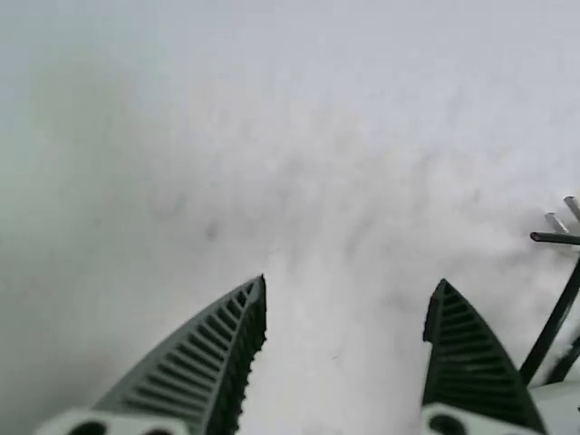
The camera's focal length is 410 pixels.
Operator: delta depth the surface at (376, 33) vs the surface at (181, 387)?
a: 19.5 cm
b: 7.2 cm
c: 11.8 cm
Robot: c
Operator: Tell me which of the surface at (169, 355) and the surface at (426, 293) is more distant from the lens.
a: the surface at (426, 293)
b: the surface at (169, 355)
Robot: a
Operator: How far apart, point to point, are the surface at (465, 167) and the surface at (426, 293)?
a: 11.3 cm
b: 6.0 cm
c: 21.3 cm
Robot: b
